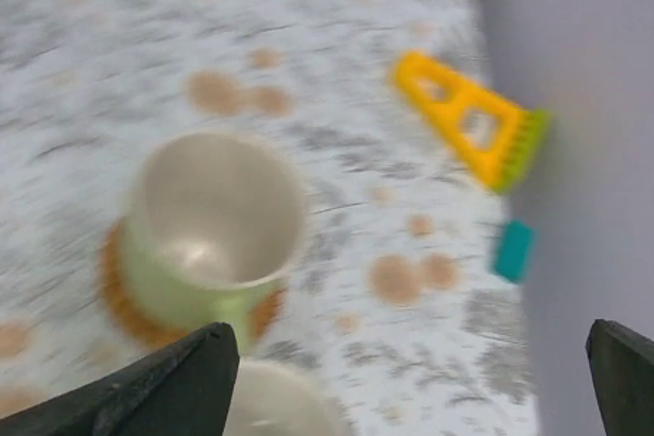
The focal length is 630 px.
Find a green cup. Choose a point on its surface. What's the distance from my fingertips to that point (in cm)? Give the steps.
Where the fingertips would meet: pixel (411, 336), depth ~ 14.9 cm
Green cup: pixel (215, 220), depth ~ 34.4 cm
Ahead = object depth - fingertip depth = 34.4 - 14.9 = 19.5 cm
Right of the fingertips ~ -10.9 cm
Down from the fingertips ~ -4.0 cm
Straight-line distance = sqrt(ahead**2 + right**2 + down**2) = sqrt(19.5**2 + (-10.9)**2 + (-4.0)**2) = 22.7 cm
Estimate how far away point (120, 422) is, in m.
0.093
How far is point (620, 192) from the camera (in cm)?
47.4
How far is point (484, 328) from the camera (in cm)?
46.7
